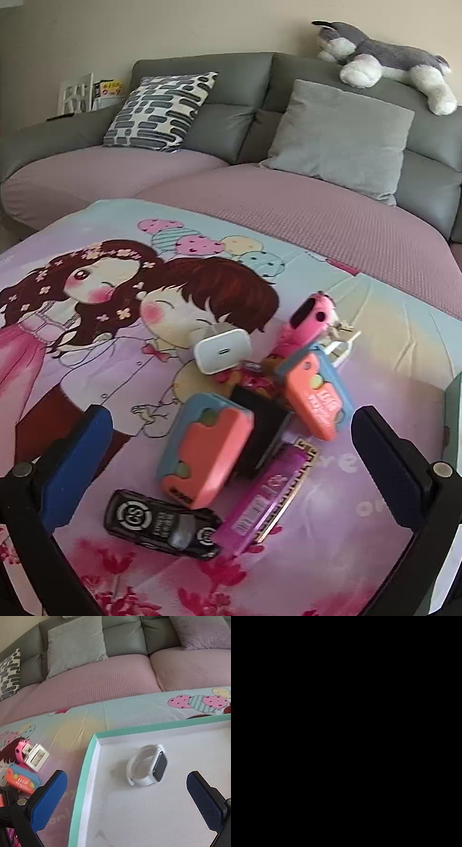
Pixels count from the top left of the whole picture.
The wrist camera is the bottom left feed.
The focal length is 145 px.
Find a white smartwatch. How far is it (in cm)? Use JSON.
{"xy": [147, 771], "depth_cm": 16.9}
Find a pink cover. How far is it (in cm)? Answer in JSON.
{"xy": [123, 676], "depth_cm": 49.7}
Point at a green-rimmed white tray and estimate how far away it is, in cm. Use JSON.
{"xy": [88, 775], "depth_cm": 20.0}
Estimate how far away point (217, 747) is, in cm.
19.6
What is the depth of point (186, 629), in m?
0.59
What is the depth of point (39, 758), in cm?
25.6
